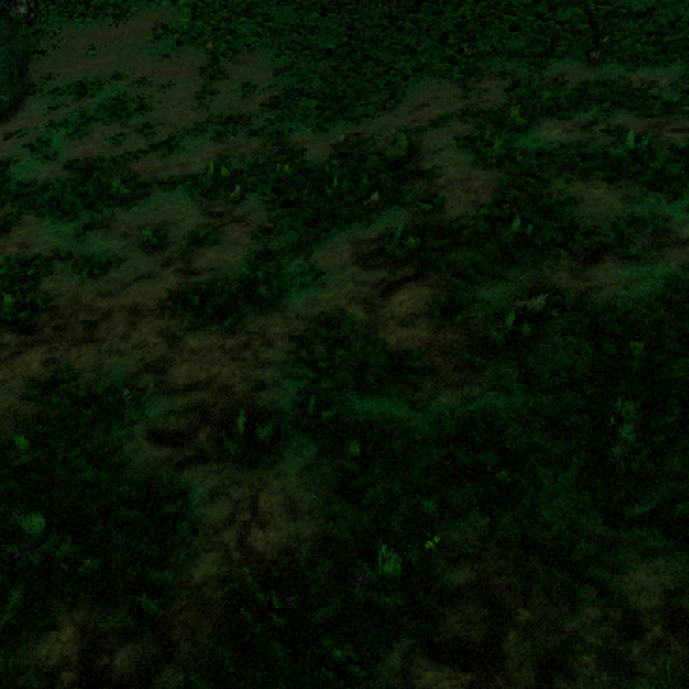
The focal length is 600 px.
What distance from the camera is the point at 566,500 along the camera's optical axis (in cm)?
593

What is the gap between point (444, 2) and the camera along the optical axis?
1856cm

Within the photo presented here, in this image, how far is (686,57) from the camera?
573 inches

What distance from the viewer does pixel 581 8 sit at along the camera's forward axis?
54.7 ft

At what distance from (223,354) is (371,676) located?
492 cm

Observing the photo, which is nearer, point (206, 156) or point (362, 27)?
point (206, 156)

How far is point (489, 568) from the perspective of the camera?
5.49 metres

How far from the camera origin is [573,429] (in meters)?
6.58

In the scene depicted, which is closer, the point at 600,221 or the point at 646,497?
the point at 646,497

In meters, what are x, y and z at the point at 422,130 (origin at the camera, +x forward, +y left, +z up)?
(13.75, -1.71, 4.78)

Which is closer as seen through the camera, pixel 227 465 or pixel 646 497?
pixel 646 497

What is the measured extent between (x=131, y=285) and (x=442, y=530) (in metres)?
7.19

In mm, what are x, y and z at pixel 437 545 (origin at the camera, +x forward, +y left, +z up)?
(5732, -878, -1948)

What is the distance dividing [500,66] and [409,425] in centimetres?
1237

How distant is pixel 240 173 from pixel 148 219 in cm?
235

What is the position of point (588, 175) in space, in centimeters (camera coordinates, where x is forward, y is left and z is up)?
(1068, -420, 290)

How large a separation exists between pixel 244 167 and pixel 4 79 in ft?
35.6

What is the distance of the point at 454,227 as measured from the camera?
390 inches

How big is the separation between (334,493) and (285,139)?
10.7 metres

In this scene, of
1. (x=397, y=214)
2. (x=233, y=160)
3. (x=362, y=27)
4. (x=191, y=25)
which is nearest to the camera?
(x=397, y=214)

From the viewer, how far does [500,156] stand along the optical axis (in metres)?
11.6

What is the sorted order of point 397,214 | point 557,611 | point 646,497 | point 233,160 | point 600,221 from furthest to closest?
1. point 233,160
2. point 397,214
3. point 600,221
4. point 646,497
5. point 557,611

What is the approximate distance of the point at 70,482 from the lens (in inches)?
278
